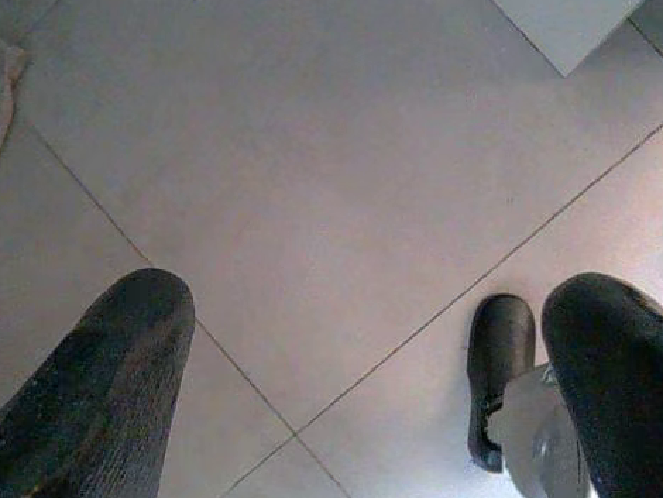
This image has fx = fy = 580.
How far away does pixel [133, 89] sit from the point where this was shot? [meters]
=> 0.663
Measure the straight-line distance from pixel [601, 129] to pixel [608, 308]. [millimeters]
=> 573
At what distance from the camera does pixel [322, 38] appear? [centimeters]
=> 63.2
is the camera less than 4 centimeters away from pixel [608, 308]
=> no
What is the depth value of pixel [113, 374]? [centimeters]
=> 7.0
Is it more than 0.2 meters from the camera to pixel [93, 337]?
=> no
